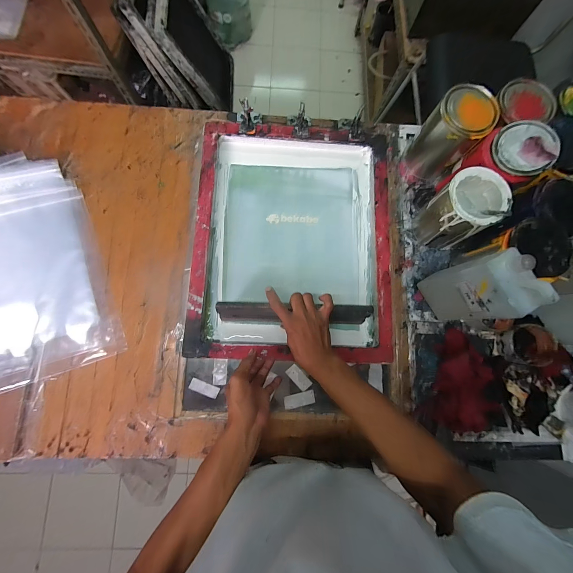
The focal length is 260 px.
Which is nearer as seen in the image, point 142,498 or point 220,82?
point 142,498

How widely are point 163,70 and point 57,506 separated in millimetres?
1932

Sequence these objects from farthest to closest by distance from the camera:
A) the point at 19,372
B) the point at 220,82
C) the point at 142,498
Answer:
the point at 220,82 → the point at 142,498 → the point at 19,372

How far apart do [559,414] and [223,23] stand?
6.619 ft

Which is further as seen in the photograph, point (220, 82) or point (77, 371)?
point (220, 82)

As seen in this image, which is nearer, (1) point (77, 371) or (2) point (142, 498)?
(1) point (77, 371)

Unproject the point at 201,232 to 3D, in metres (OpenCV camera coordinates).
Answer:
(-0.175, -0.111, 0.532)

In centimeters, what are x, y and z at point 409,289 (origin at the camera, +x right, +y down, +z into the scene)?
(26.9, 0.7, 57.1)

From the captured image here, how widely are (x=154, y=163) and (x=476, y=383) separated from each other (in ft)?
2.728

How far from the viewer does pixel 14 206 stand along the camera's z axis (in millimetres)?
531

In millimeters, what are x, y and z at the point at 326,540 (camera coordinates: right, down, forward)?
(40, 252, 259)

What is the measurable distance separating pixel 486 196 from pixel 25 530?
83.77 inches

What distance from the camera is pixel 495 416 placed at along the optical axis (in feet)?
1.737

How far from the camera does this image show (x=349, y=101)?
1.512 metres

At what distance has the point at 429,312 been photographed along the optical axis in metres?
0.566

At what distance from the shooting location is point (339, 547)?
0.813ft

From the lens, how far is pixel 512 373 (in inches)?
20.84

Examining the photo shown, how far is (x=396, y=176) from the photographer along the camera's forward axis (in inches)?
24.20

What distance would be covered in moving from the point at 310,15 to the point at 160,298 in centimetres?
192.3

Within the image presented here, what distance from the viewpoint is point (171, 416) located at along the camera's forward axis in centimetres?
50.4

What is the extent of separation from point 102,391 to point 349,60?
75.98 inches

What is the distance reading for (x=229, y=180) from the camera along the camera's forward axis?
0.588m

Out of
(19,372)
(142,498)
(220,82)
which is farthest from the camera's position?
(220,82)
